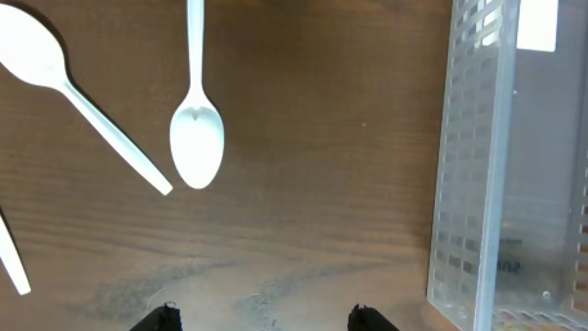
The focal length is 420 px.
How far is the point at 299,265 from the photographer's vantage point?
29.8cm

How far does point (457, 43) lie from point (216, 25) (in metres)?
0.169

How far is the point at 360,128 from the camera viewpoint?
0.307 metres

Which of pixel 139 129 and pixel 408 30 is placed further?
pixel 408 30

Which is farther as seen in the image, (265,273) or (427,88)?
(427,88)

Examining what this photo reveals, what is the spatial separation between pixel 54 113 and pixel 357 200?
0.724ft

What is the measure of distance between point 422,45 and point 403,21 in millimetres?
23

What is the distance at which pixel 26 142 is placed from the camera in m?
0.274

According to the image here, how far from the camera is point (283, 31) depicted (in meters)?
0.301

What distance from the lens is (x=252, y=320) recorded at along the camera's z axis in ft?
0.958

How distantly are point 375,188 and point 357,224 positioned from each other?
0.095ft

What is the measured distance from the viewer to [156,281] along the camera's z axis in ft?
0.930

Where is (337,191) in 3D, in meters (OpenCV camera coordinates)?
(0.031, 0.019, 0.303)

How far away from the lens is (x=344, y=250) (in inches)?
11.91

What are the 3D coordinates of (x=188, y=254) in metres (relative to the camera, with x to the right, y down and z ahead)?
(-0.074, 0.063, 0.287)

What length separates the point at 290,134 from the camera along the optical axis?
0.300 m

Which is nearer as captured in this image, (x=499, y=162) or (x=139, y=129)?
(x=499, y=162)
